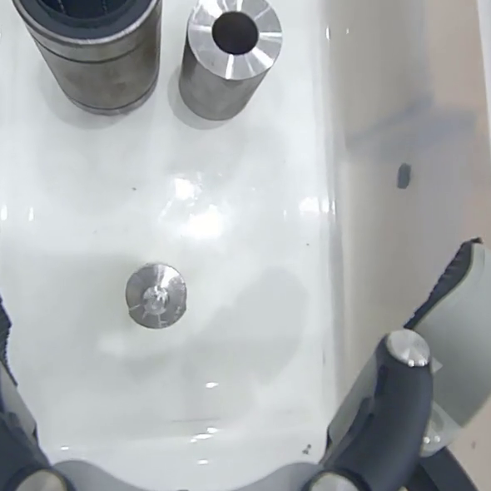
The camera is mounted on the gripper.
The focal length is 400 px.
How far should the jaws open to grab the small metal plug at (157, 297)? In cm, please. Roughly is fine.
Just about 2 cm.
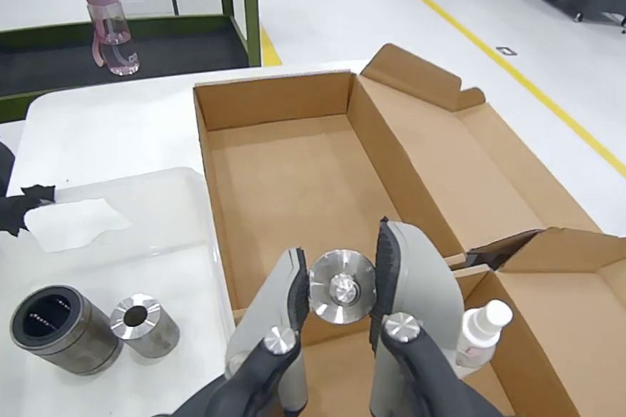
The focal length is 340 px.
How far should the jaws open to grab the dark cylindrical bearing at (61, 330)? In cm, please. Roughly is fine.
Just about 6 cm.
